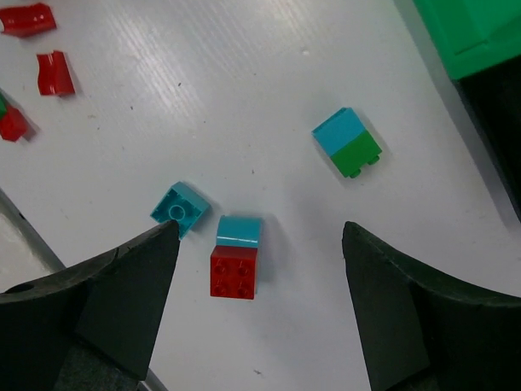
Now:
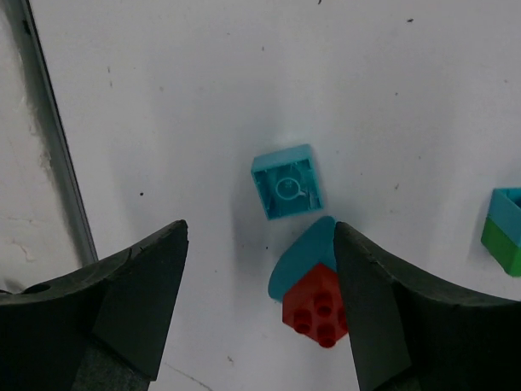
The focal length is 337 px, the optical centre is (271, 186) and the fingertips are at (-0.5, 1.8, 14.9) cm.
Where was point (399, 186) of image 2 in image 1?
[254, 169]
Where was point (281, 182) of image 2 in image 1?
[172, 207]
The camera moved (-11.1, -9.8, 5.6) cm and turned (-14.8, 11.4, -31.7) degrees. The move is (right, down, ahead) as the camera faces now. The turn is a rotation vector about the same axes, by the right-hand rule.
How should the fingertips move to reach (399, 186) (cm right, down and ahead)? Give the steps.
Same point in image 1: (254, 169)
Lens distortion: small
Corrected for the turn = (254, 169) rotated by (14.8, -11.4, 31.7) degrees = (223, 55)
Shift in x = 223 − 399 = -176 px
Pixels from centre = 223 − 271 = -48 px
Depth = (focal length × move right − pixels from centre × move ahead) / shift = (337 × (-11.1) − (-48) × 5.6) / (-176) = (-3740.7 − (-268.8)) / (-176) = -3471.9 / (-176) = 19.7 cm
Right of the camera = (x − centre x) × depth / focal length = (399 − 271) × 19.7 / 337 = 7.5 cm
Down from the camera = (y − centre y) × depth / focal length = (186 − 186) × 19.7 / 337 = 0.0 cm
From the fingertips = (right, down, depth) − fingertips = (7.5, 0.0, 19.7) − (-0.5, 1.8, 14.9) = (8.0, -1.8, 4.8) cm
If I closed now, would that point be between the fingertips? no
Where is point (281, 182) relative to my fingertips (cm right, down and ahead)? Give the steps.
Same point in image 1: (172, 207)
Lens distortion: small
Corrected for the turn = (172, 207) rotated by (14.8, -11.4, 31.7) degrees = (121, 39)
Shift in x = 121 − 281 = -160 px
Pixels from centre = 121 − 271 = -150 px
Depth = (focal length × move right − pixels from centre × move ahead) / shift = (337 × (-11.1) − (-150) × 5.6) / (-160) = (-3740.7 − (-840)) / (-160) = -2900.7 / (-160) = 18.1 cm
Right of the camera = (x − centre x) × depth / focal length = (281 − 271) × 18.1 / 337 = 0.5 cm
Down from the camera = (y − centre y) × depth / focal length = (182 − 186) × 18.1 / 337 = -0.2 cm
From the fingertips = (right, down, depth) − fingertips = (0.5, -0.2, 18.1) − (-0.5, 1.8, 14.9) = (1.0, -2.0, 3.2) cm
If I closed now, would that point be between the fingertips? no
